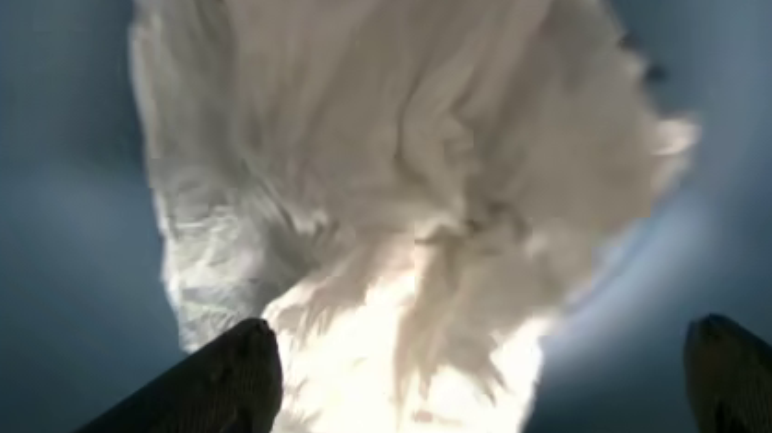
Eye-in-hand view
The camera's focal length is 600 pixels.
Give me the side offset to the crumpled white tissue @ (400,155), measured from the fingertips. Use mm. Left by 13 mm
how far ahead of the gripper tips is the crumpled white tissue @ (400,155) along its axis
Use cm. 2.3 cm
